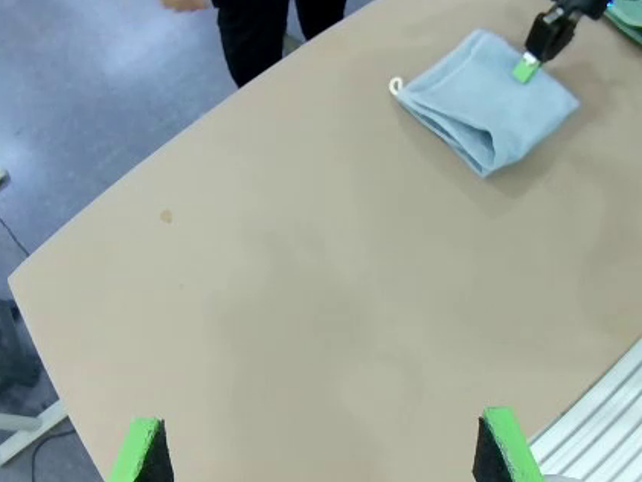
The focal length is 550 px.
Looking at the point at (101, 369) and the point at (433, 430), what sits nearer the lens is the point at (433, 430).
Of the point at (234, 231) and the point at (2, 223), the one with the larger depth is the point at (2, 223).
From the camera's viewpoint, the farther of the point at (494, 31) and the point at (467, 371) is the point at (494, 31).
